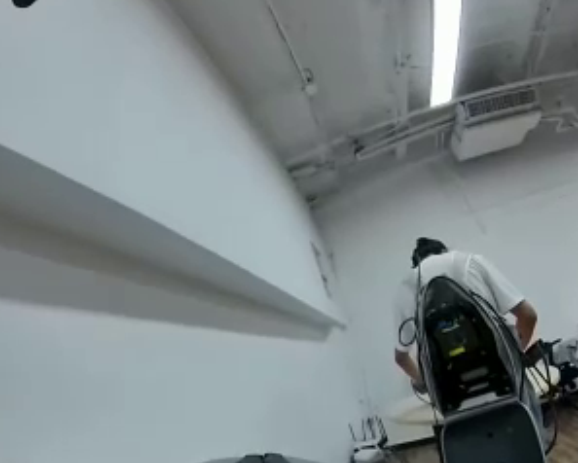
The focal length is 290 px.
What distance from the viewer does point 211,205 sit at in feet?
2.87

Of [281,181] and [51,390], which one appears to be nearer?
[51,390]

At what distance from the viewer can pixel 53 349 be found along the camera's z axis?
0.38 meters

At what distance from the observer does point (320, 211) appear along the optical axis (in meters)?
3.80

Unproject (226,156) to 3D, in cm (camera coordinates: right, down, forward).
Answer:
(-25.5, -32.0, 124.6)

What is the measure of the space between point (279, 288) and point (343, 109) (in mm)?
2114

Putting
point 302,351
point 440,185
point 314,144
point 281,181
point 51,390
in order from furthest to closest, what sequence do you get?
point 440,185, point 314,144, point 281,181, point 302,351, point 51,390

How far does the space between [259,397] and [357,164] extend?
10.960ft

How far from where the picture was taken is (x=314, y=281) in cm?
207.3

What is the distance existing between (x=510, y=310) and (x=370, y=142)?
2483 millimetres

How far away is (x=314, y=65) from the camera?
7.384 ft

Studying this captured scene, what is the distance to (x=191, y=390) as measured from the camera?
66.1cm

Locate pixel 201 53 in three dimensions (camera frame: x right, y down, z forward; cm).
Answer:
(-48.3, -107.7, 166.6)

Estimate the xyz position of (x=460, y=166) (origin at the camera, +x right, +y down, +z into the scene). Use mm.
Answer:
(2003, -836, 3372)

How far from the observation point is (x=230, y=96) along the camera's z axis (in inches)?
74.84

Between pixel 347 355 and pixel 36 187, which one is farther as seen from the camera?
pixel 347 355

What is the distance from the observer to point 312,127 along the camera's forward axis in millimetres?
2661

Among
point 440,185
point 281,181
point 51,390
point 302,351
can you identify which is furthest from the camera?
point 440,185

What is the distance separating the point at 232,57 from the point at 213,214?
154.0 cm

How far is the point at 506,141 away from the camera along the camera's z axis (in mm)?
3029

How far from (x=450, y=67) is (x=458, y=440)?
2398 mm

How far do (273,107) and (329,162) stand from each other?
990mm

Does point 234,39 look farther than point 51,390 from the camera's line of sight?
Yes
